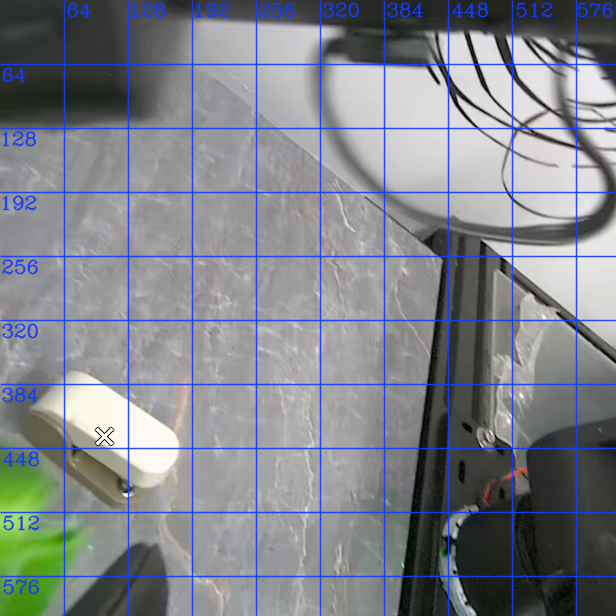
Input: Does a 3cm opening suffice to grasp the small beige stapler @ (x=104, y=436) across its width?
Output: No
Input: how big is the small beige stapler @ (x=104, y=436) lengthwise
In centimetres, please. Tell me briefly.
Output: I'd say 6.4cm.
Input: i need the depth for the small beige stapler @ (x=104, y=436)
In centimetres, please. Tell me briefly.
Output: Maybe 25.5cm.
